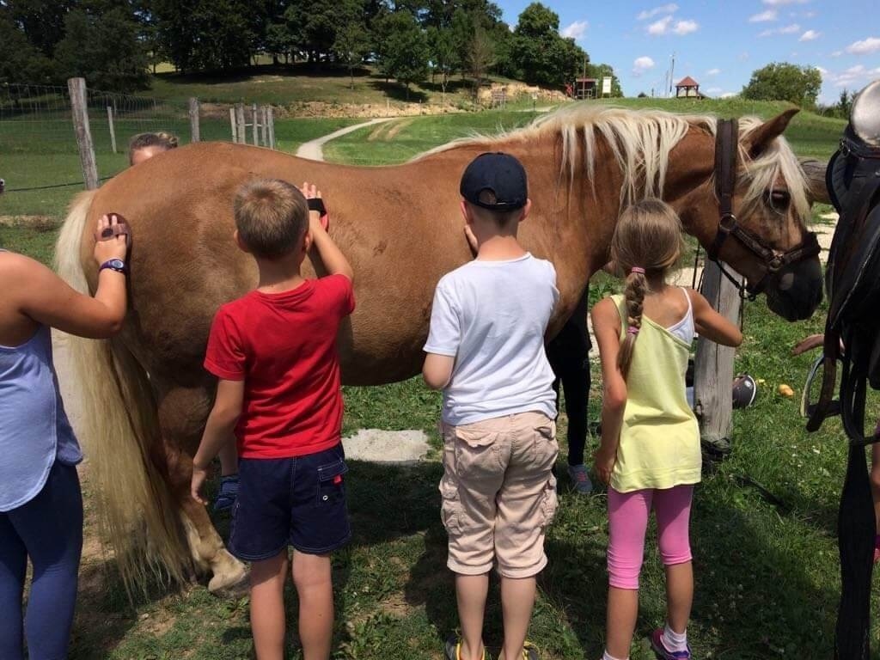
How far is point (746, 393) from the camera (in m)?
4.656
